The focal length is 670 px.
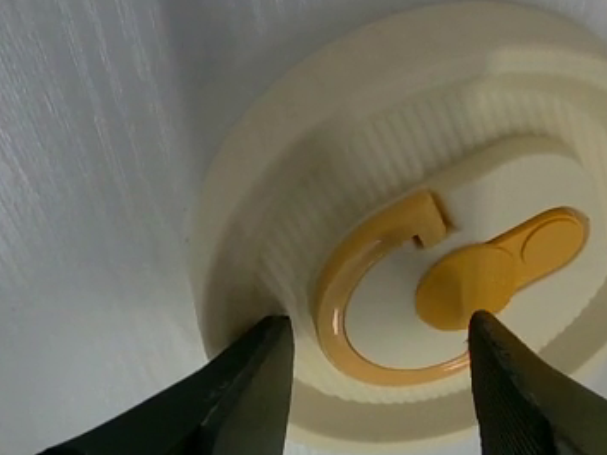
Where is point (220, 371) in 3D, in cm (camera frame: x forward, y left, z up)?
(10.7, 1.3, -2.3)

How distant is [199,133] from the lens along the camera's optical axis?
0.131 m

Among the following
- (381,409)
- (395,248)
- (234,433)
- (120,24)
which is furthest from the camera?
(381,409)

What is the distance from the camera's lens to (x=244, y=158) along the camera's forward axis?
0.128 metres

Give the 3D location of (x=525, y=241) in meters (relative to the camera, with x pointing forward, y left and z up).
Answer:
(0.144, -0.049, -0.003)

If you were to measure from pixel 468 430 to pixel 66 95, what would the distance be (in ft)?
0.429

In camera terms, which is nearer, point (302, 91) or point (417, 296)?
point (302, 91)

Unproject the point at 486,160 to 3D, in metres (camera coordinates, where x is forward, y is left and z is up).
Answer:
(0.131, -0.037, 0.013)

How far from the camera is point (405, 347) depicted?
0.155 m

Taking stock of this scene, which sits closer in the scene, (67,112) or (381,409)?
(67,112)

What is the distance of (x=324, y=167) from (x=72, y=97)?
46 millimetres

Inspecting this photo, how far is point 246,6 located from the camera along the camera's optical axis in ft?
0.389

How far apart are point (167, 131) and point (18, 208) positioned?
32mm

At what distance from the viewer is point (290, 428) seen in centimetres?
16.4

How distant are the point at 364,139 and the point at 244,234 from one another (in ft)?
0.096

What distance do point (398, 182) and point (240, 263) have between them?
35 millimetres

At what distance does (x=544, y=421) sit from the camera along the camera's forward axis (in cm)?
8.2

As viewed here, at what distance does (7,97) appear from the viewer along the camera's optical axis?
0.120 meters

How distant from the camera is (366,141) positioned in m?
0.125

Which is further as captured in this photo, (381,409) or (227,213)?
(381,409)

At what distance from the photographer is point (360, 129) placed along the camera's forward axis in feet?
0.404

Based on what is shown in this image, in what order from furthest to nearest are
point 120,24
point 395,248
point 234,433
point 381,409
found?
1. point 381,409
2. point 395,248
3. point 120,24
4. point 234,433

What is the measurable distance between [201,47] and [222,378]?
58 mm
